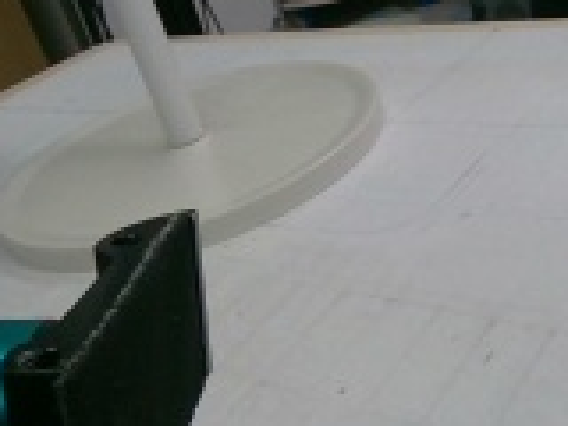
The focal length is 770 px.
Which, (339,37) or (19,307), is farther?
(339,37)

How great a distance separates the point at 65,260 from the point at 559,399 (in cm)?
22.7

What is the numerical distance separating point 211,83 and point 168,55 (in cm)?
10.5

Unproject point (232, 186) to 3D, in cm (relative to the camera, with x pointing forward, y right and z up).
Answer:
(35.2, -2.2, 1.2)

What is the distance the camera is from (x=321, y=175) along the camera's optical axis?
34.6cm

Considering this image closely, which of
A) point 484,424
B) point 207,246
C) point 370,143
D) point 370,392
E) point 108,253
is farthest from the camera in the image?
point 370,143

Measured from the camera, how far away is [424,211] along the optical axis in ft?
1.003

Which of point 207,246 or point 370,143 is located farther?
point 370,143

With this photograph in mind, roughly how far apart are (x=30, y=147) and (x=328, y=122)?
23.7 centimetres

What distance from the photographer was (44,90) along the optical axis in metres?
0.655

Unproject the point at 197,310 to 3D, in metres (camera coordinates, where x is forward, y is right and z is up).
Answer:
(0.106, -0.011, -0.013)

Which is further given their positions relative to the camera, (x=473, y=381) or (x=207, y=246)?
(x=207, y=246)

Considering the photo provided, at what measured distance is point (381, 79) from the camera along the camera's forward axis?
455 millimetres

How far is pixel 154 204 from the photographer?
0.364m

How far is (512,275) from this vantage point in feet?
0.823

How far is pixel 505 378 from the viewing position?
8.32 inches

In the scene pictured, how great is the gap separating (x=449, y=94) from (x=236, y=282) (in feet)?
0.563

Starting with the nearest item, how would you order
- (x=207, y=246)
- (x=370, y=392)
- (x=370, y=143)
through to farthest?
1. (x=370, y=392)
2. (x=207, y=246)
3. (x=370, y=143)

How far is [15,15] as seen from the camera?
2.173 metres

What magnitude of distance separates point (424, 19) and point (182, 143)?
8.354 ft

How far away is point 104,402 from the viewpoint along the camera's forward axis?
0.249ft

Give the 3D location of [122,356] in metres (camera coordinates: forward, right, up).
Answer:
(0.080, -0.016, -0.014)

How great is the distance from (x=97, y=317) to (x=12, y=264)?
31.9 cm
